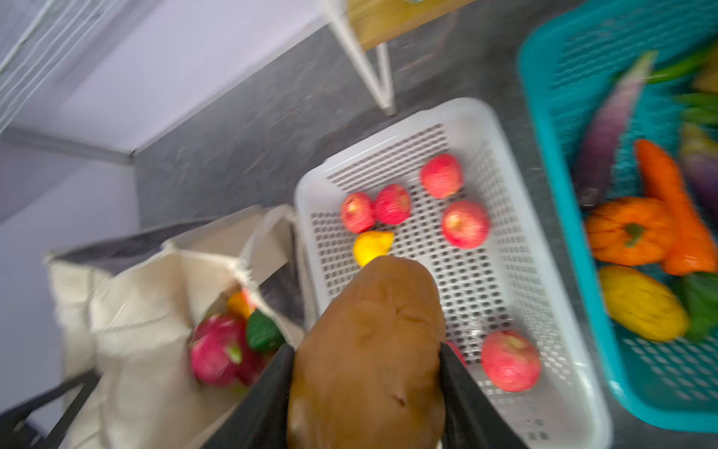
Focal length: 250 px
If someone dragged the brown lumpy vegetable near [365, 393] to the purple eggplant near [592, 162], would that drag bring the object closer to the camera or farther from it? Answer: Farther.
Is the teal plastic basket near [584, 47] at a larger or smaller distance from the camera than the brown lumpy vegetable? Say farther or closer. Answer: Farther.
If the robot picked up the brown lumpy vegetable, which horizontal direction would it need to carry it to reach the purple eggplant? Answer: Right.
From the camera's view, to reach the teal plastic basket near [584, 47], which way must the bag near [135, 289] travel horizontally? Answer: Right.
